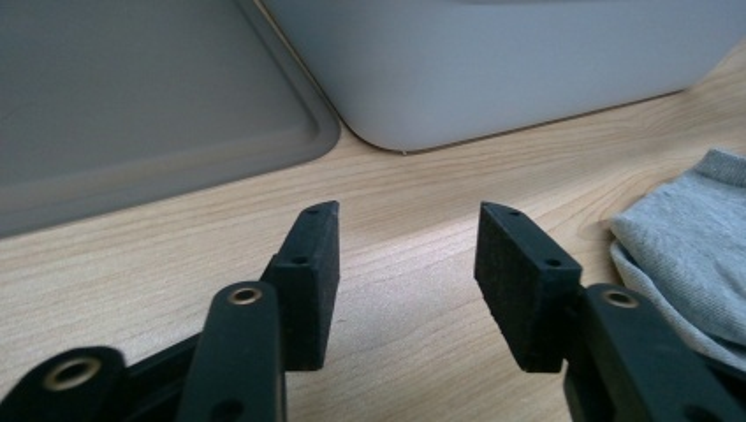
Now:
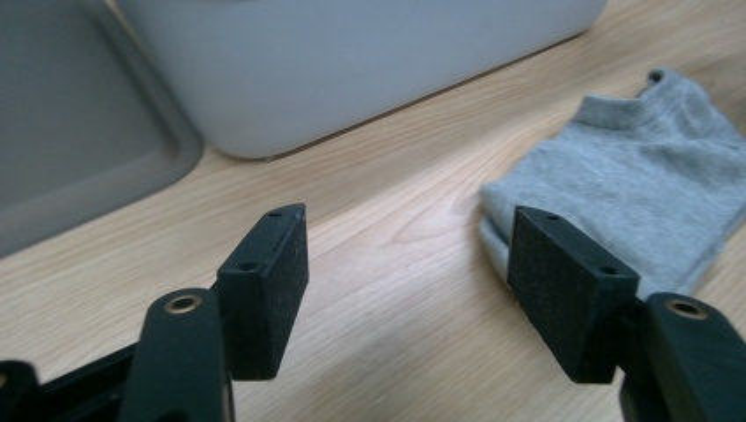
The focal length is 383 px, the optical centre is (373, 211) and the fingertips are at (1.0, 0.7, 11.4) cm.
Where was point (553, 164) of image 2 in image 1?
[678, 208]
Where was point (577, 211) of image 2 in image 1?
[714, 257]
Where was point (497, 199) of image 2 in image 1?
[638, 231]
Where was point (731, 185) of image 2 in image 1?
out of view
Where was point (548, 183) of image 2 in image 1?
[670, 225]
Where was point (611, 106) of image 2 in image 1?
[738, 163]
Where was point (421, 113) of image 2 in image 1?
[538, 137]
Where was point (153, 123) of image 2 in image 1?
[293, 100]
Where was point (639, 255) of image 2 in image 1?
out of view
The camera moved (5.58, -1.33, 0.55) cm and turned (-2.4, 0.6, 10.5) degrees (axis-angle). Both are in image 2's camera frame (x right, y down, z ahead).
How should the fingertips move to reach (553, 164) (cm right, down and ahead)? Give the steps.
Same point in image 1: (678, 208)
Lens distortion: small
With the camera's turn undone = (678, 208) rotated by (2.4, -0.6, -10.5) degrees = (666, 137)
Disparity in x = 666 - 553 = 113 px
Pixels from centre = 666 - 373 = 293 px
Depth = (focal length * move right - pixels from centre * move ahead) / disparity = (383 * 5.58 - 293 * 0.55) / 113 = (2137.14 - 161.15) / 113 = 1975.99 / 113 = 17.5 cm
Right of the camera = (x - centre x) * depth / focal length = (553 - 373) * 17.5 / 383 = 8.2 cm
Down from the camera = (y - centre y) * depth / focal length = (164 - 211) * 17.5 / 383 = -2.1 cm
From the fingertips = (right, down, depth) - fingertips = (8.2, -2.1, 17.5) - (1.0, 0.7, 11.4) = (7.2, -2.8, 6.1) cm
Between the fingers? no
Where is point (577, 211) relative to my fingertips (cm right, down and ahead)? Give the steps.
Same point in image 1: (714, 257)
Lens distortion: small
With the camera's turn undone = (714, 257) rotated by (2.4, -0.6, -10.5) degrees = (708, 179)
Disparity in x = 708 - 577 = 131 px
Pixels from centre = 708 - 373 = 335 px
Depth = (focal length * move right - pixels from centre * move ahead) / disparity = (383 * 5.58 - 335 * 0.55) / 131 = (2137.14 - 184.25) / 131 = 1952.89 / 131 = 14.9 cm
Right of the camera = (x - centre x) * depth / focal length = (577 - 373) * 14.9 / 383 = 7.9 cm
Down from the camera = (y - centre y) * depth / focal length = (211 - 211) * 14.9 / 383 = 0.0 cm
From the fingertips = (right, down, depth) - fingertips = (7.9, 0.0, 14.9) - (1.0, 0.7, 11.4) = (6.9, -0.7, 3.5) cm
Between the fingers? no
